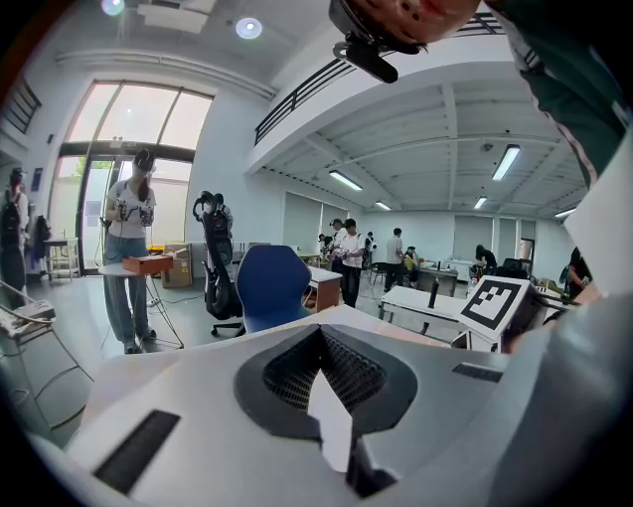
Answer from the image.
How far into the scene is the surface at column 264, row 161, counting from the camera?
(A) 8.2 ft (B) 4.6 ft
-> (A) 8.2 ft
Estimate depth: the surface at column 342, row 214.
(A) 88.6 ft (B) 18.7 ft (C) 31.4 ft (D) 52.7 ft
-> (B) 18.7 ft
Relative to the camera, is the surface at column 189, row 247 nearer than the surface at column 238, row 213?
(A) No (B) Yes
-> (B) Yes
